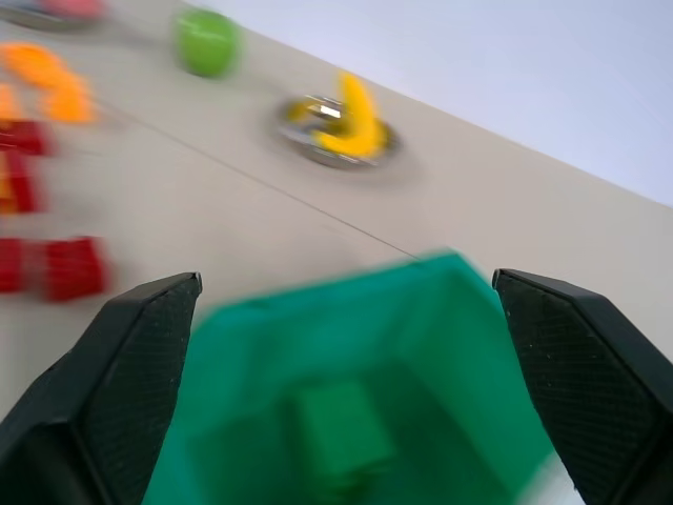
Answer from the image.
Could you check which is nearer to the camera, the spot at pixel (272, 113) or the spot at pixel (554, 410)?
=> spot at pixel (554, 410)
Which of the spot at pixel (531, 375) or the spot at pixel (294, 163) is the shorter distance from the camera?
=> spot at pixel (531, 375)
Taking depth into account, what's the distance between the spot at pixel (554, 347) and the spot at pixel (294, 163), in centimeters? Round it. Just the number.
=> 37
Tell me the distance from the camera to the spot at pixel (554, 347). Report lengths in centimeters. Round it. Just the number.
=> 8
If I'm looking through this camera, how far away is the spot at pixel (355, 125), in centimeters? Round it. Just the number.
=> 43
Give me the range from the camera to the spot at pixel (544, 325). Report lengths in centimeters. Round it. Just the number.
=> 8
